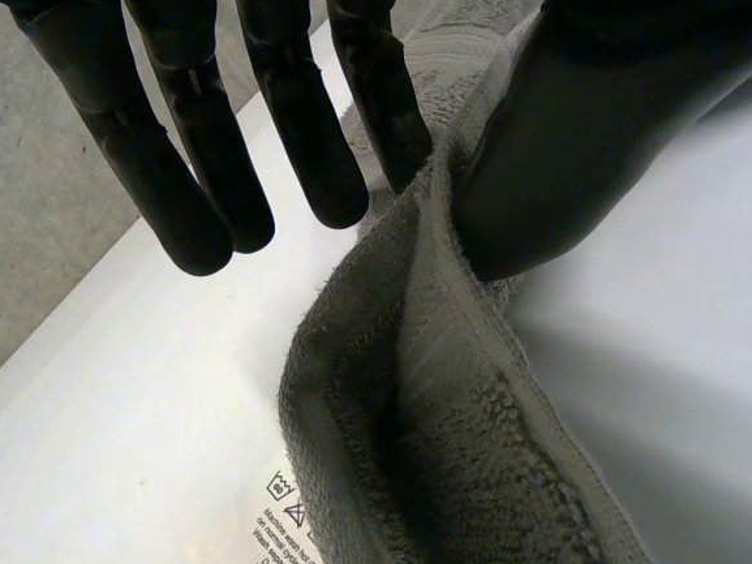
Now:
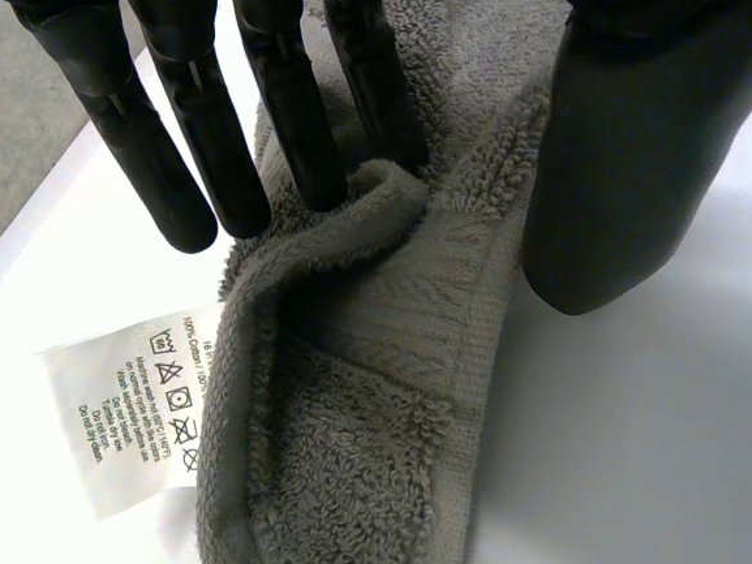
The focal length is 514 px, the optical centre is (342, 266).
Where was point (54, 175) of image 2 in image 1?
[137, 227]
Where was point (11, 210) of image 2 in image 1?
[95, 255]
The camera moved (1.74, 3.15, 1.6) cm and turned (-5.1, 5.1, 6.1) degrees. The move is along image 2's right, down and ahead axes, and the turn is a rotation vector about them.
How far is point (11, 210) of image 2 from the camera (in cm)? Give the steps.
In image 1: (95, 255)
Lens distortion: small
Corrected for the turn = (95, 255) rotated by (5.1, -5.1, -6.1) degrees = (33, 238)
Parallax in y = 238 − 210 = 28 px
Pixels from centre = 238 − 266 = -28 px
Depth = (focal length × move down − pixels from centre × move ahead) / parallax = (514 × 3.15 − (-28) × 1.6) / 28 = (1619.1 − (-44.8)) / 28 = 1663.9 / 28 = 59.4 cm
